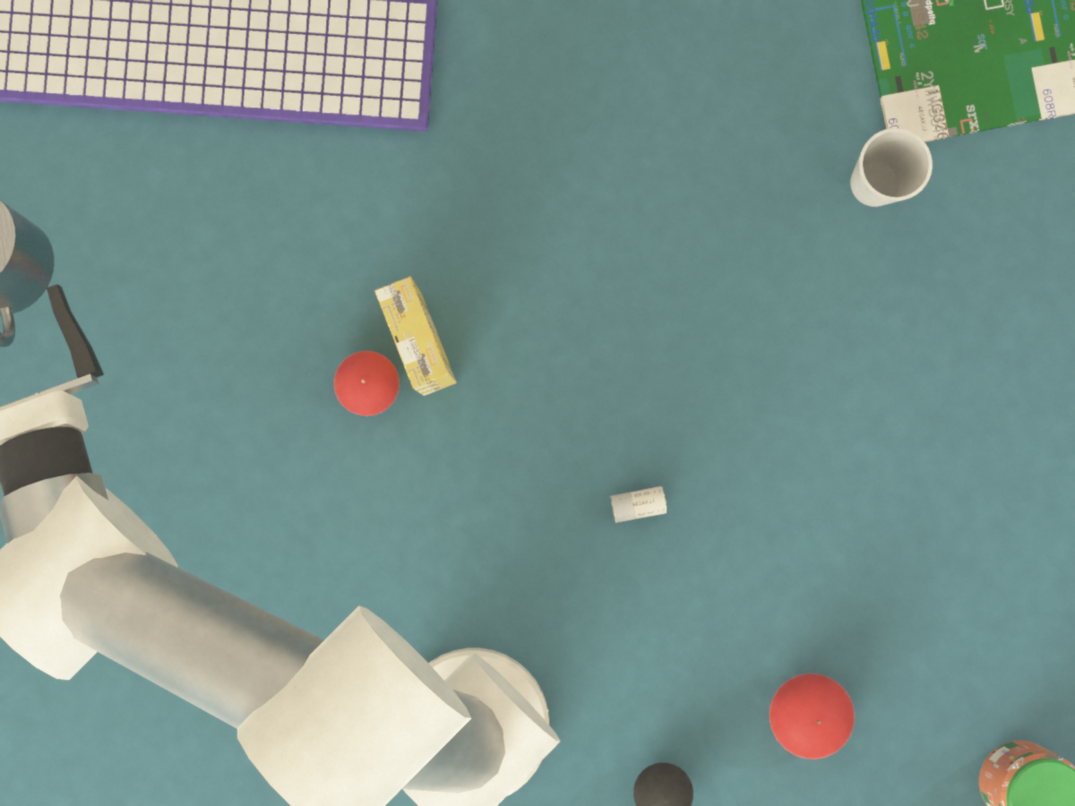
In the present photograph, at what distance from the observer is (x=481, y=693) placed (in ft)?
5.23

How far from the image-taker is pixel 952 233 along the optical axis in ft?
5.92

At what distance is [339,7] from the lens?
179.4 cm

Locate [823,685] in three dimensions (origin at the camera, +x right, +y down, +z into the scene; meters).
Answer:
(0.265, 0.262, 1.728)

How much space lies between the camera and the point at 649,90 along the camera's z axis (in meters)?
1.81

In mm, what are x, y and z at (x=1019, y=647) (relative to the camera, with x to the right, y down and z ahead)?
(463, 234, 1788)

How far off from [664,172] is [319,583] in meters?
0.52

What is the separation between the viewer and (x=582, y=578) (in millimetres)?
1790

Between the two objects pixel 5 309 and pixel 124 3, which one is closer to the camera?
pixel 5 309

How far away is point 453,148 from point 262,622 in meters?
0.64

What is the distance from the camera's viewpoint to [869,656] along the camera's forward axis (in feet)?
5.87

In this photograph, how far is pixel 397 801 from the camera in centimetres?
178.2

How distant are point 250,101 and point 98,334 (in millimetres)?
268

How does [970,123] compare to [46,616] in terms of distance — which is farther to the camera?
[970,123]

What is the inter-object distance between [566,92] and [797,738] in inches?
25.68

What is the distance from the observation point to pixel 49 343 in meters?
1.80

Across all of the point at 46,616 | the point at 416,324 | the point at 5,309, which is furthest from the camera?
the point at 416,324
